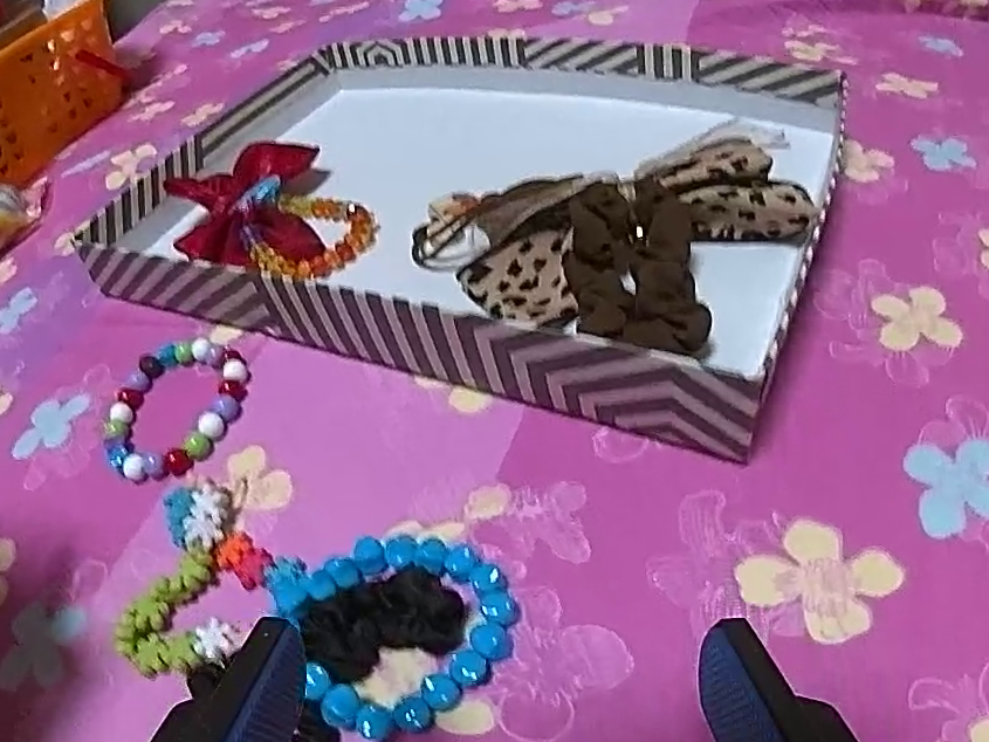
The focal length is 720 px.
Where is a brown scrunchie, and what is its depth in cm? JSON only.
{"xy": [624, 241], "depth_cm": 24.6}
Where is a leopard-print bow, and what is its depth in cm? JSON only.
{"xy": [514, 247], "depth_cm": 27.1}
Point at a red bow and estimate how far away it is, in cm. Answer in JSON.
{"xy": [240, 199], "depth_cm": 32.0}
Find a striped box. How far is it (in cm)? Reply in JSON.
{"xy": [657, 394], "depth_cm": 19.9}
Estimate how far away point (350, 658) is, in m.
0.179
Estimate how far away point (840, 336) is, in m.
0.233
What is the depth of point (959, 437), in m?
0.197
